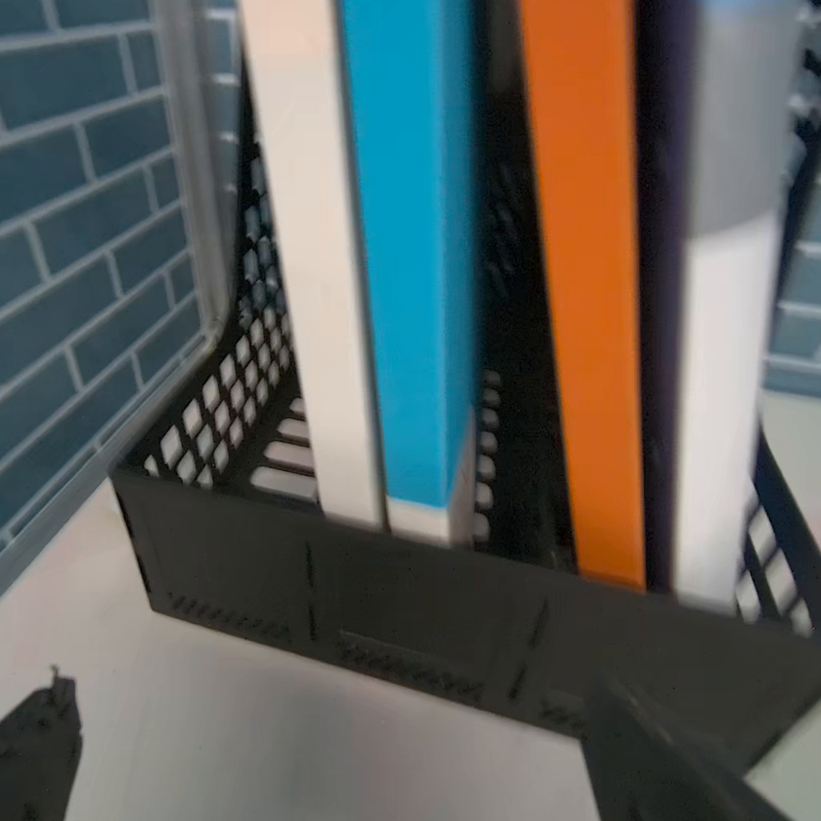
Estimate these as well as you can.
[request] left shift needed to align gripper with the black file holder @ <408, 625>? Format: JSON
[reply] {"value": false}
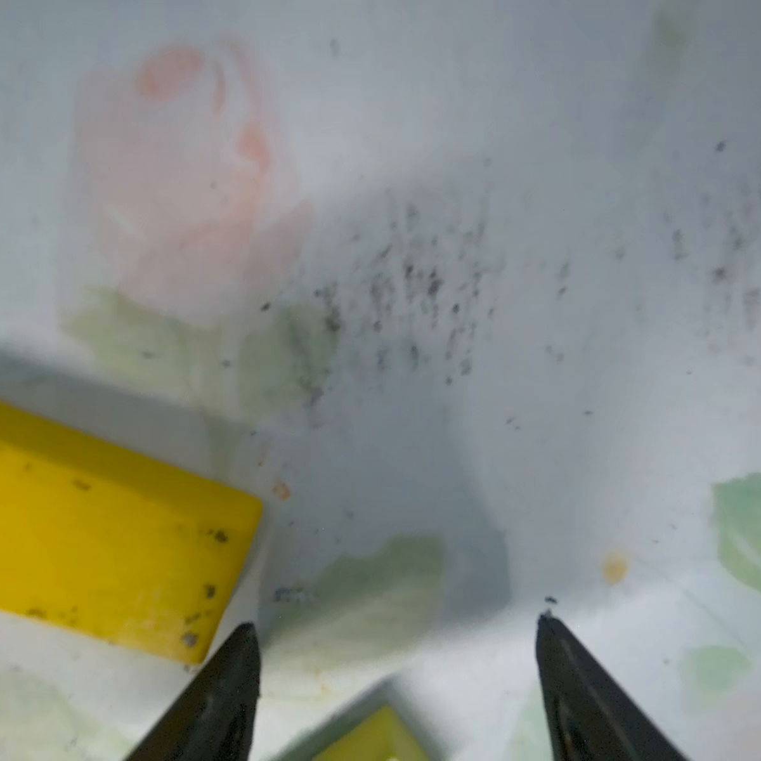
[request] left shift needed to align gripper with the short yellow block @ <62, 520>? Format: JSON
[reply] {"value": true}
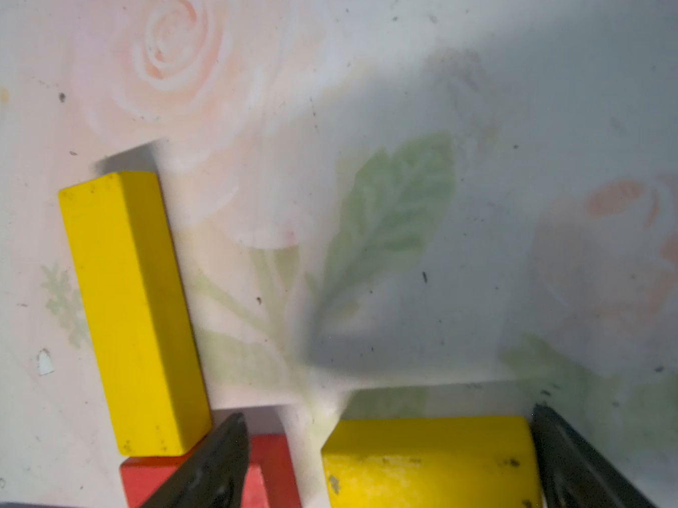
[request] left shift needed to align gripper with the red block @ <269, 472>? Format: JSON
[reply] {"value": true}
